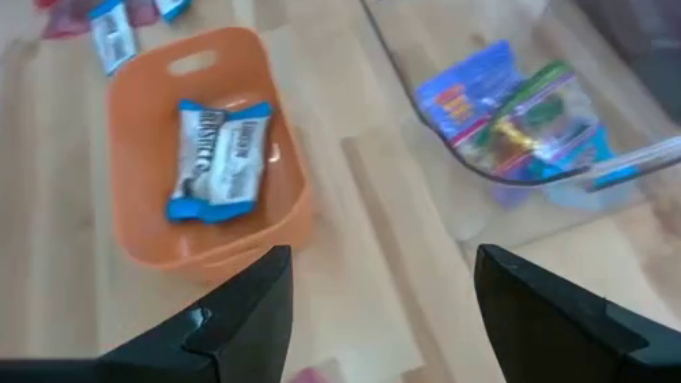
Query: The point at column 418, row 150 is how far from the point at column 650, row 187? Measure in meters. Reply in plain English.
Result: The actual distance between the point at column 650, row 187 and the point at column 418, row 150 is close to 0.141m.
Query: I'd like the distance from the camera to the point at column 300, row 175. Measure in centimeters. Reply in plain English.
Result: The point at column 300, row 175 appears at a camera distance of 28.9cm.
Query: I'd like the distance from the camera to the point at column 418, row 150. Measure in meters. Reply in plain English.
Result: From where the picture was taken, the point at column 418, row 150 is about 0.295m away.
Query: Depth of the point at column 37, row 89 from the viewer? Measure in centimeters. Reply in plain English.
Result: The distance from the camera to the point at column 37, row 89 is 37.9cm.
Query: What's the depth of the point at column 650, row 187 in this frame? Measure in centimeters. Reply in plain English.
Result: Looking through the camera, the point at column 650, row 187 is about 26.0cm away.
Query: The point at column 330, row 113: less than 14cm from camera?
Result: Nope
